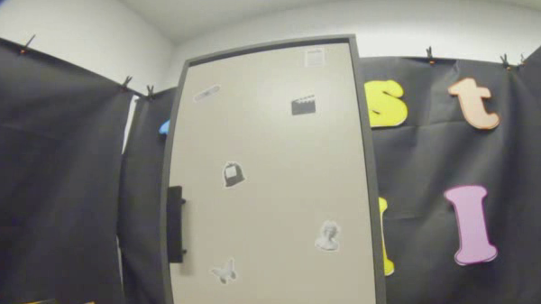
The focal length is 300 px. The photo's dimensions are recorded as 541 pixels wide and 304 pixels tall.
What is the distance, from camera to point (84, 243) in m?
0.963

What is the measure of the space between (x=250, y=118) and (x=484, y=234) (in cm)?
84.8

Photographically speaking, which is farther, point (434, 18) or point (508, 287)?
point (434, 18)

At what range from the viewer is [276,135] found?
539mm

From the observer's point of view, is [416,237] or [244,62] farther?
[416,237]

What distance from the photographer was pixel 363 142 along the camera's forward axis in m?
0.480

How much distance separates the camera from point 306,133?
1.714 ft

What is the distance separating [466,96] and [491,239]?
0.677 m

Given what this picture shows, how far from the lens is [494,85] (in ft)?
3.183

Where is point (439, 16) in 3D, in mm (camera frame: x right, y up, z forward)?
(860, 966, 1307)

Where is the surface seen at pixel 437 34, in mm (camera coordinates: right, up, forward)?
(794, 768, 1241)

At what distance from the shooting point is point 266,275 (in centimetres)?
43.9

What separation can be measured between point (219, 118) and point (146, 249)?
0.822m

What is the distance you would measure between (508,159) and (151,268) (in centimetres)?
148.8

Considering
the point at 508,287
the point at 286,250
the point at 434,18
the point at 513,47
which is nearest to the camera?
the point at 286,250

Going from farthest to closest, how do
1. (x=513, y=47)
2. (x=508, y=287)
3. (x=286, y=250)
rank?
(x=513, y=47) > (x=508, y=287) > (x=286, y=250)

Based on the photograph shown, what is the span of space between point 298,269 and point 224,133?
32.4 centimetres

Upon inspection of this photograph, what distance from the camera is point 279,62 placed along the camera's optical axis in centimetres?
62.2

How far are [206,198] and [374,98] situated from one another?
3.068 ft

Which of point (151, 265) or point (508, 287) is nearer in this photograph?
point (508, 287)

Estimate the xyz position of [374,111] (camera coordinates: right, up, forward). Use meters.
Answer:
(0.422, 0.209, 1.164)

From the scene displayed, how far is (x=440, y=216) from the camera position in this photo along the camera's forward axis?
85.4 cm

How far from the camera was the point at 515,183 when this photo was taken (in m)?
0.770
